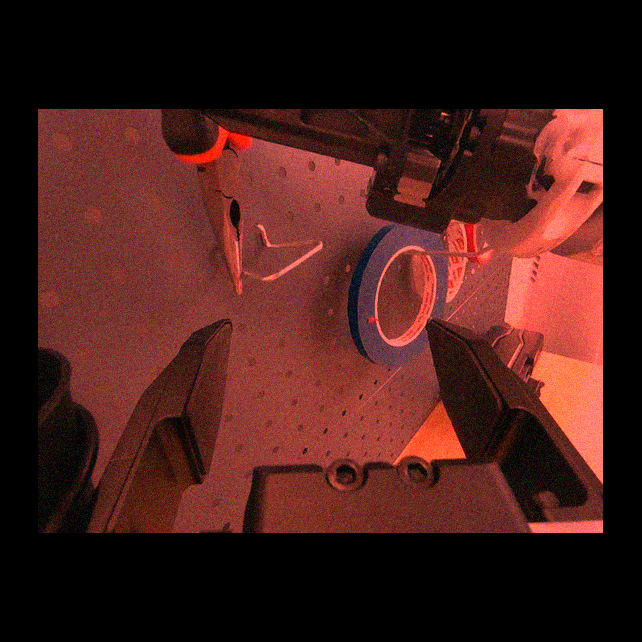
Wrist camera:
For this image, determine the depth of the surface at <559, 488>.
roughly 0.071 meters
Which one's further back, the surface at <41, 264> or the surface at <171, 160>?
the surface at <171, 160>
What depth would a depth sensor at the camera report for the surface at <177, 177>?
roughly 0.163 meters
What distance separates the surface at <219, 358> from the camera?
roughly 0.112 meters
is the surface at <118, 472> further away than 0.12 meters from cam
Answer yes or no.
no
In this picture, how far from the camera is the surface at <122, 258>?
roughly 0.152 meters
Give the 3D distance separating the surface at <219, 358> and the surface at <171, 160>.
roughly 0.105 meters
